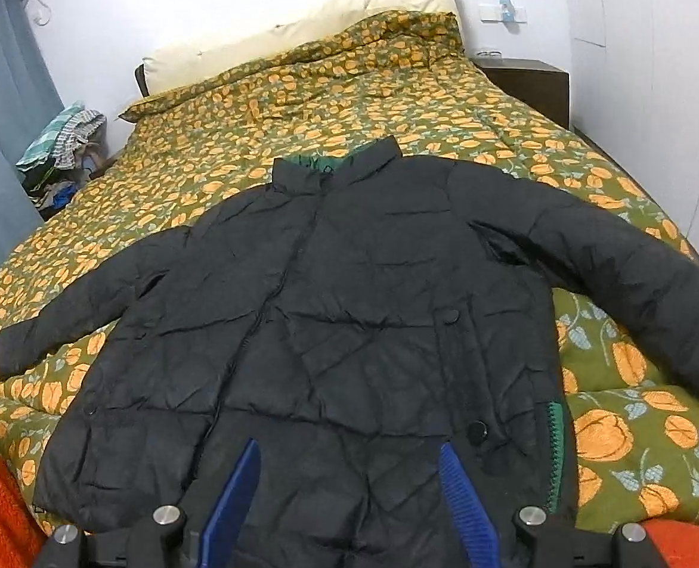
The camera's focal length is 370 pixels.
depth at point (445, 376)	251 millimetres.
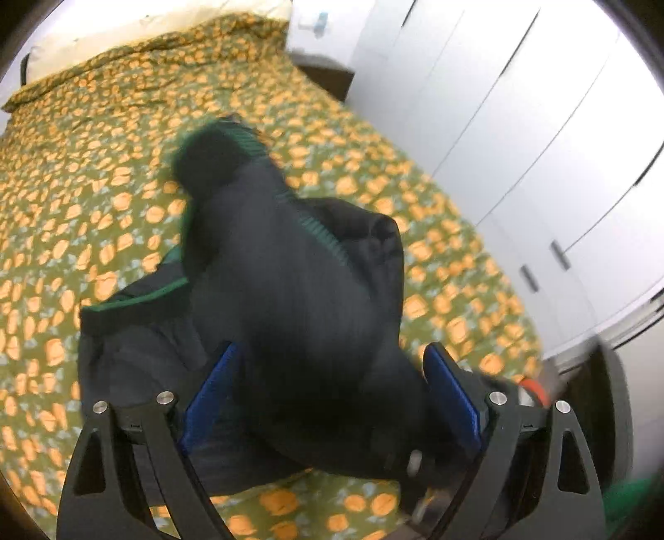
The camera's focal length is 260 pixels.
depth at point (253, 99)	715 millimetres.
